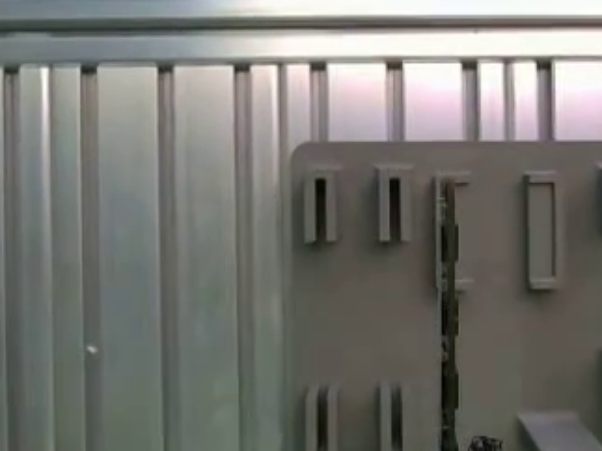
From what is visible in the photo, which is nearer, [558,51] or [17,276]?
[558,51]

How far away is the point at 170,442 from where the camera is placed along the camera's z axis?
401 mm

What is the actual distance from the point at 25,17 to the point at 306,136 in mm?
156

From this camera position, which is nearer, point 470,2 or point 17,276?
point 470,2

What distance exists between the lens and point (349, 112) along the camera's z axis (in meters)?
0.38

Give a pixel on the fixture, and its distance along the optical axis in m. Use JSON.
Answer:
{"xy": [368, 338], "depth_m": 0.383}

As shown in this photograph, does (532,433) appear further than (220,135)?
No

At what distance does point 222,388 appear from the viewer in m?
0.40

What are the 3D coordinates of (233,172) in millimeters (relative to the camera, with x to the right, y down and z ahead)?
(-34, -28, 390)

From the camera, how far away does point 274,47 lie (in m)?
0.39

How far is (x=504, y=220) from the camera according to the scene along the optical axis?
0.37 meters

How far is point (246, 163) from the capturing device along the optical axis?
390mm

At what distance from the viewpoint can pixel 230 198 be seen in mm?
391

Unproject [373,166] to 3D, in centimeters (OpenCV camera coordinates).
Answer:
(3.8, -3.0, 37.8)

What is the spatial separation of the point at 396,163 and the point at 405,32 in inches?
2.73

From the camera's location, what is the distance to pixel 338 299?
0.38m

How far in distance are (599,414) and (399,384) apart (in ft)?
0.34

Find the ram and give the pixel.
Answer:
(450, 317)

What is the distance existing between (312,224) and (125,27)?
14.9 centimetres
